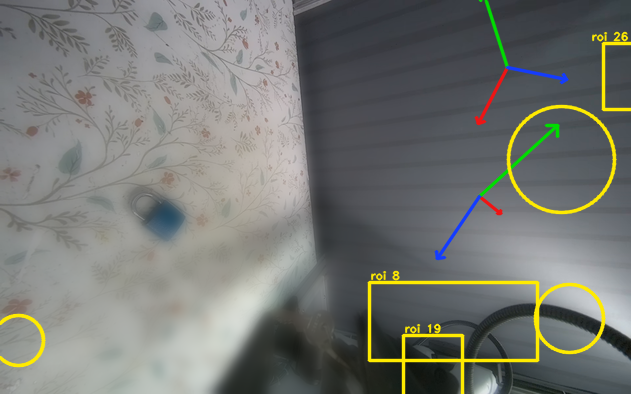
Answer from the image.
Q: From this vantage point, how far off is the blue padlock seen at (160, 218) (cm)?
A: about 27.0 cm
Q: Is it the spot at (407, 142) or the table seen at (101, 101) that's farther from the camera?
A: the spot at (407, 142)
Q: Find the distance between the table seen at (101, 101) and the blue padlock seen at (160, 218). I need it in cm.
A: about 12.9 cm
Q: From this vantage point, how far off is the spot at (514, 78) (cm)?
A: about 48.0 cm
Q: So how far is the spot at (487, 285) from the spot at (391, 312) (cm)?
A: about 27.2 cm
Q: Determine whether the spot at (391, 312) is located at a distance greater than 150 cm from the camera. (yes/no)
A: no
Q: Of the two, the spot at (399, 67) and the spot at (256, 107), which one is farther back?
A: the spot at (399, 67)
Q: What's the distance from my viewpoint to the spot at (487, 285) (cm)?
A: about 57.5 cm
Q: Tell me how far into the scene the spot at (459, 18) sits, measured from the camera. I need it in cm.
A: about 49.8 cm
